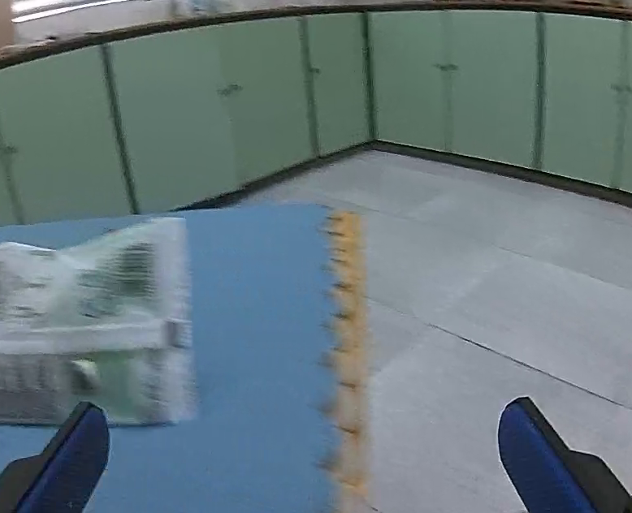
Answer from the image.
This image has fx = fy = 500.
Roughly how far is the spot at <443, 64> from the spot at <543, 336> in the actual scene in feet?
4.8
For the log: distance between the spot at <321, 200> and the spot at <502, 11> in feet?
3.7
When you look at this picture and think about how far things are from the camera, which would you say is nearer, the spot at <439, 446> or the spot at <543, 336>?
spot at <439, 446>
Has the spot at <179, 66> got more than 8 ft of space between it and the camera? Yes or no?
no
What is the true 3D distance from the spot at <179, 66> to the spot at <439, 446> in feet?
5.1
